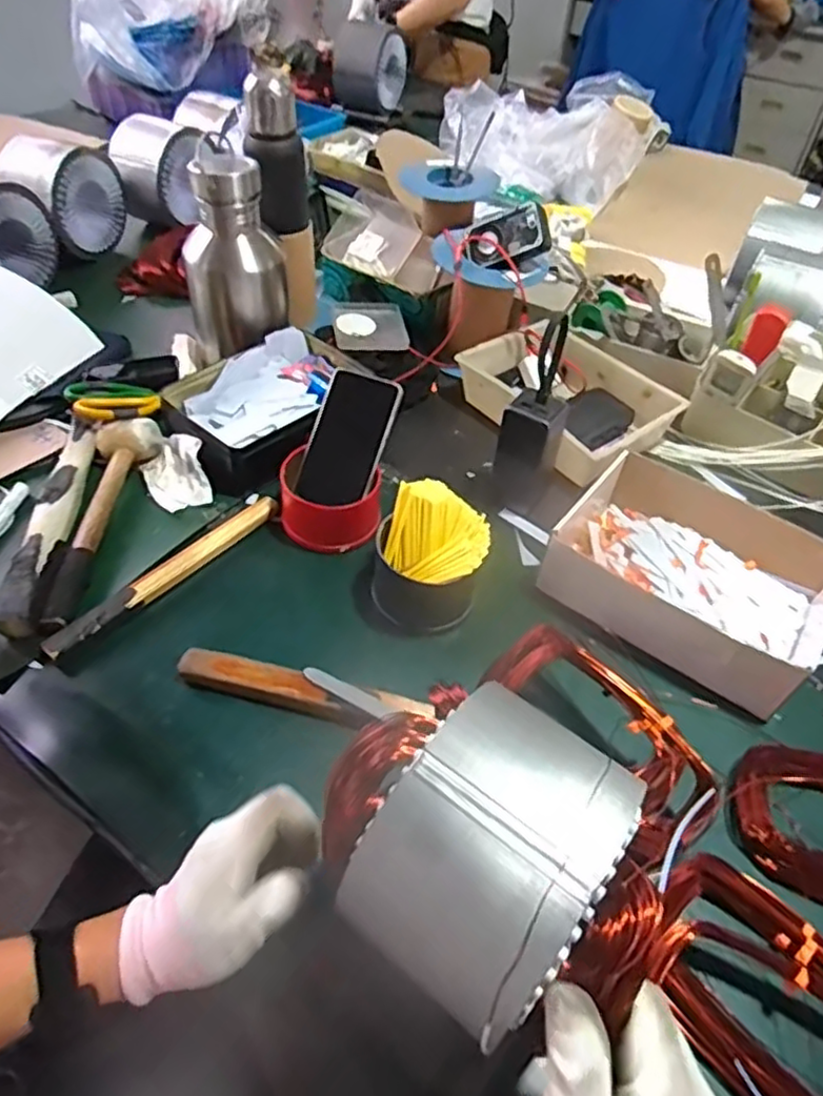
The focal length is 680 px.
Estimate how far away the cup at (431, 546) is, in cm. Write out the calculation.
Opposite edges: (428, 478), (428, 633)
Physical size parallel to the image plane ≈ 14.6 cm
Size in pixels = 633 − 478 = 155 px
Depth = focal length × physical size / size in pixels = 680 × 14.6 / 155 = 64.1 cm
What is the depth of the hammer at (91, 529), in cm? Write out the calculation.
Opposite edges: (151, 419), (39, 630)
Physical size parallel to the image plane ≈ 23.6 cm
Size in pixels = √((151 − 39)² + (630 − 419)²) = 239 px
Depth = focal length × physical size / size in pixels = 680 × 23.6 / 239 = 67.1 cm
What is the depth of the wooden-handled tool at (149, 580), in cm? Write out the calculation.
Opposite edges: (45, 657), (275, 503)
Physical size parallel to the image plane ≈ 26.6 cm
Size in pixels = √((275 − 45)² + (657 − 503)²) = 277 px
Depth = focal length × physical size / size in pixels = 680 × 26.6 / 277 = 65.3 cm
